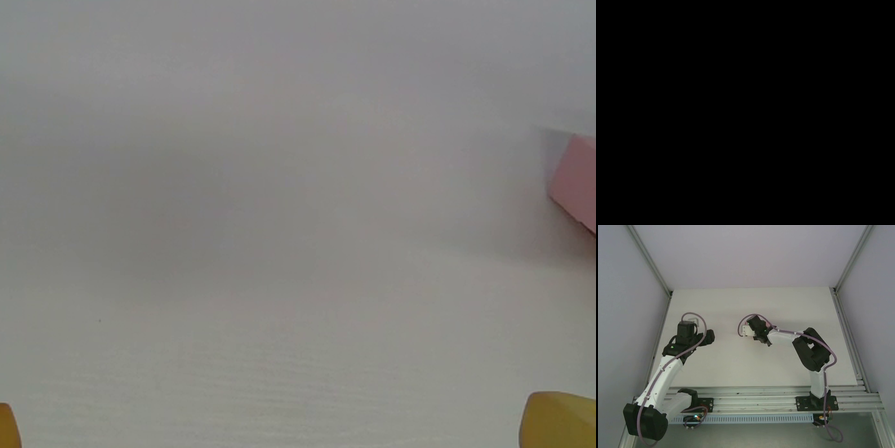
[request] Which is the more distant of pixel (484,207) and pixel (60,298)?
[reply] pixel (484,207)
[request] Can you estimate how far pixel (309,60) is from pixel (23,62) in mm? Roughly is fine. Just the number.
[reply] 180
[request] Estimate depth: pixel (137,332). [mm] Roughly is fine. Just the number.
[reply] 252
